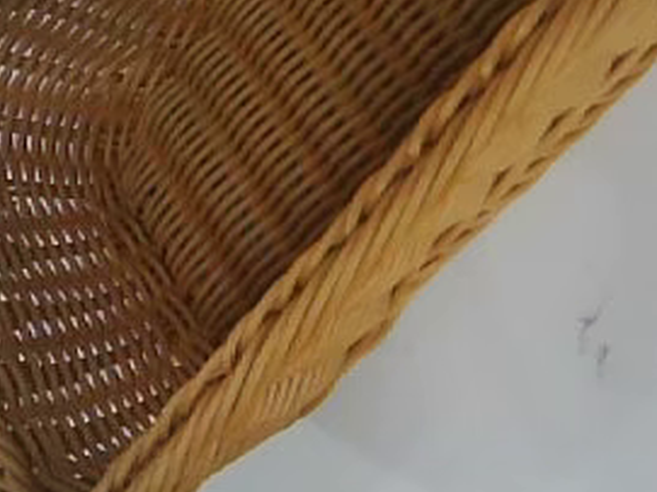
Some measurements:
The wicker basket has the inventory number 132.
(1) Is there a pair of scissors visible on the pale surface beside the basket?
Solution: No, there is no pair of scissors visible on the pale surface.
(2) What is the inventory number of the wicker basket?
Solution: Inventory number 132.
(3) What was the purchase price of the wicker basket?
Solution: The purchase price of the basket cannot be determined from the photo.
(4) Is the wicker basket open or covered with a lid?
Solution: The basket is open, as its woven interior is visible.
(5) Could you figure out which of point column 391, row 103 and point column 447, row 182 is farther away?
Solution: point column 391, row 103
(6) Between the whole basket located at column 343, row 54 and point column 561, row 25, what's closest to the camera?
Solution: point column 561, row 25
